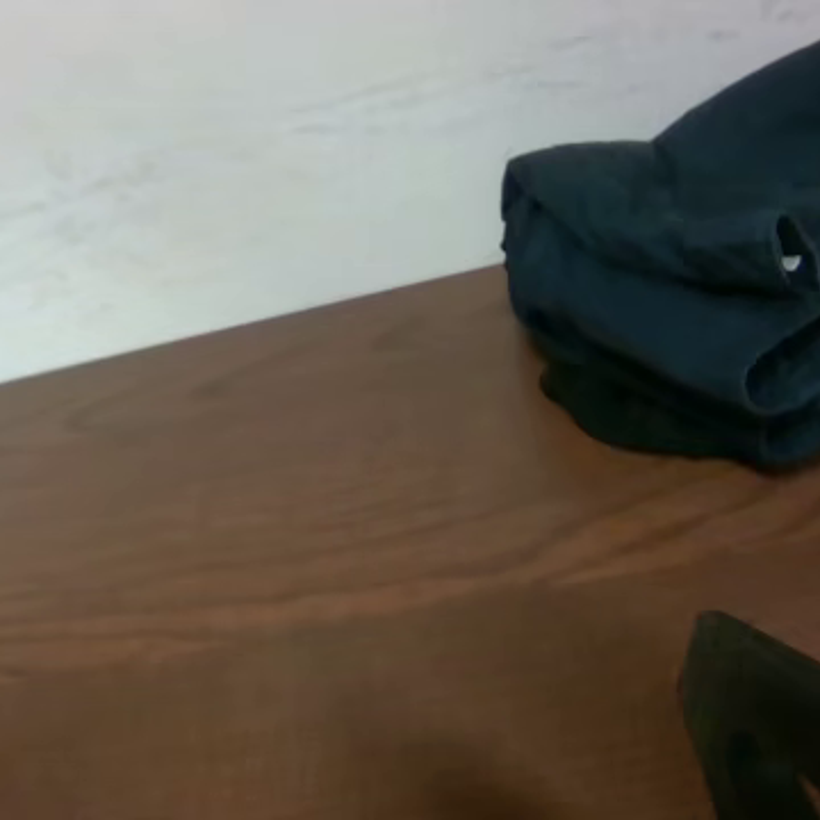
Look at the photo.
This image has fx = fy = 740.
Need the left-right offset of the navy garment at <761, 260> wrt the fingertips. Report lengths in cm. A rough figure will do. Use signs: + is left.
-18

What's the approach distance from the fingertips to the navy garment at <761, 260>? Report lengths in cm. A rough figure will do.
22

